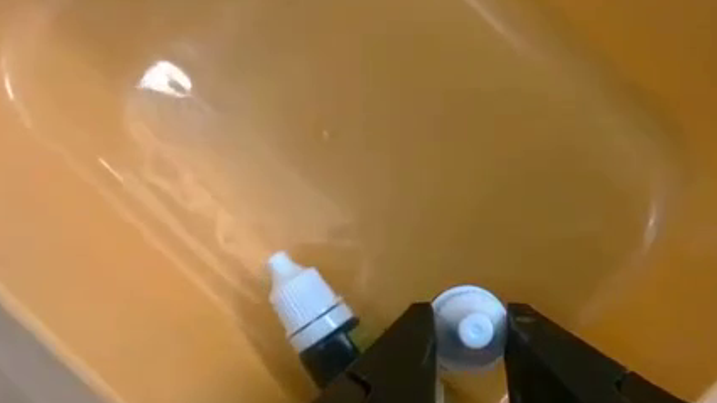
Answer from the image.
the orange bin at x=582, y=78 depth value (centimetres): 14.2
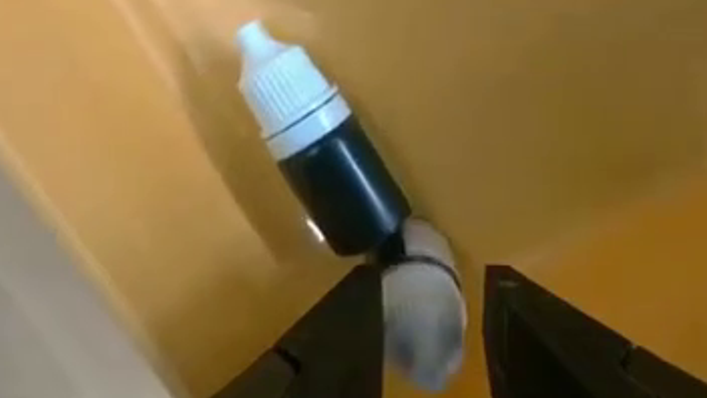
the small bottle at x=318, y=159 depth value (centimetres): 12.3
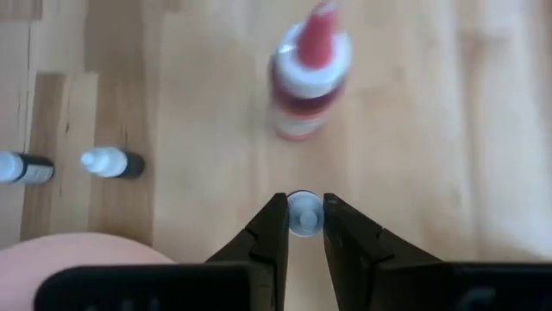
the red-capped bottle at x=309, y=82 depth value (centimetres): 10.7
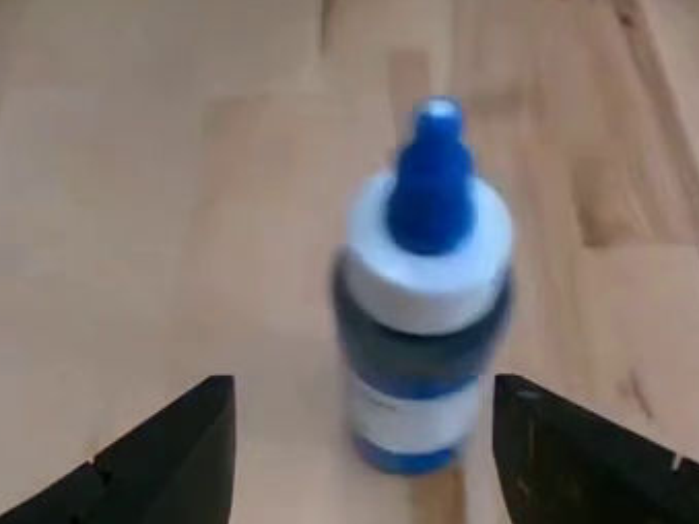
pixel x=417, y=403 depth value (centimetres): 13.4
